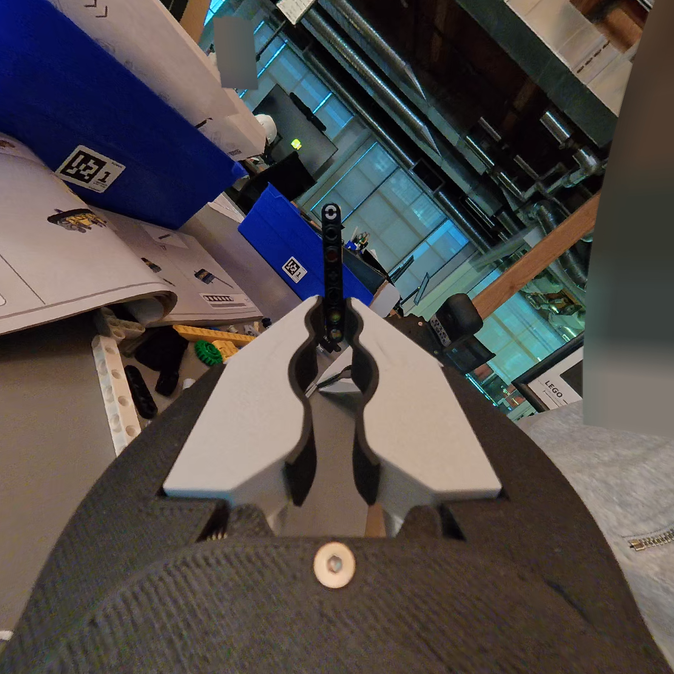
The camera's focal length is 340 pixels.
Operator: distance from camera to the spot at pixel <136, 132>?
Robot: approx. 24.2 centimeters
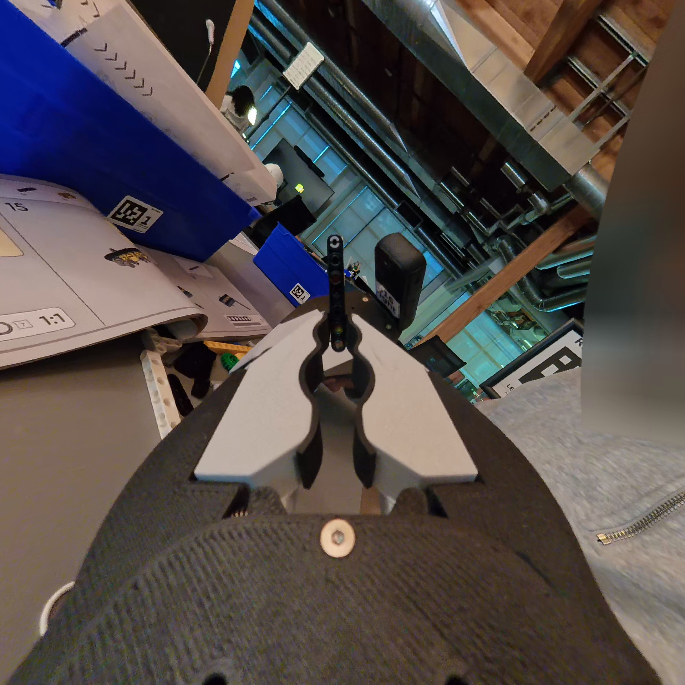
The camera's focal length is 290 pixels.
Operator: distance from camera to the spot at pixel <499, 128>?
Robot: approx. 241.6 centimeters
